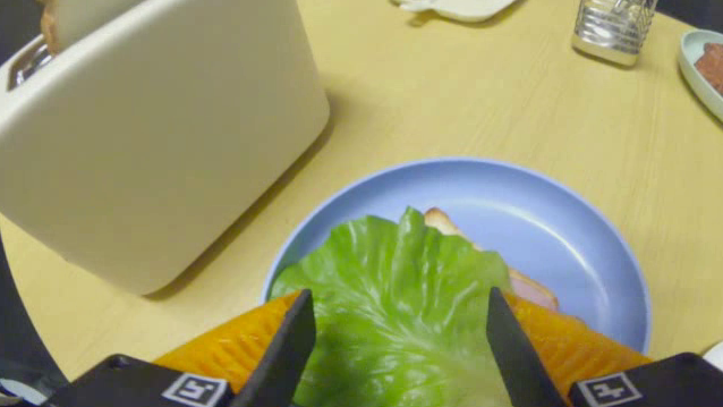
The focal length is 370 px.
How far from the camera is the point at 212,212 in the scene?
0.748 feet

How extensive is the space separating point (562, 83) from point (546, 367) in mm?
304

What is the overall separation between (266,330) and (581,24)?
393 millimetres

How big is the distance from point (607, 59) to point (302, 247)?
35.0cm

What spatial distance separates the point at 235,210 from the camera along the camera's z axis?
243mm

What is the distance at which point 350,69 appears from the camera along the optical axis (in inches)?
13.32

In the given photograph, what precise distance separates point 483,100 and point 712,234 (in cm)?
23.5

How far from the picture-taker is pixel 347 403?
15.7 cm

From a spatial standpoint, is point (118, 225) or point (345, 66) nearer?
point (118, 225)

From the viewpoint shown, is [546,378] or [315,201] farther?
[315,201]

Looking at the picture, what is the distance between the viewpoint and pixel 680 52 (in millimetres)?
251

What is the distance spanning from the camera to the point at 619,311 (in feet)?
0.536

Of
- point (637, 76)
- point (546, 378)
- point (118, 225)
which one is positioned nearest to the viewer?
point (546, 378)

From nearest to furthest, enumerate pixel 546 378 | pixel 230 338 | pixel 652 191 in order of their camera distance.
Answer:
1. pixel 546 378
2. pixel 230 338
3. pixel 652 191

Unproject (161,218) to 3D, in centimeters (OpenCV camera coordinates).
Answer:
(-11.8, 1.4, 19.7)

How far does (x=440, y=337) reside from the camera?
16.0 cm

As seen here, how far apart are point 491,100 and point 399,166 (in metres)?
0.136

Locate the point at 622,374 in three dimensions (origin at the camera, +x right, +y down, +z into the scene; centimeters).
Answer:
(6.2, 5.3, 6.7)

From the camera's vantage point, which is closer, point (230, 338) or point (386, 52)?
point (230, 338)

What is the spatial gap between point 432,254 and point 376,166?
111 mm

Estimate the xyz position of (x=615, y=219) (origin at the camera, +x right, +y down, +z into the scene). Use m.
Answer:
(0.175, 0.019, 0.216)

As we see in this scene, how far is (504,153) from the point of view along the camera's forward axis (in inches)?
10.31

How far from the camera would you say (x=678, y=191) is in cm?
21.2
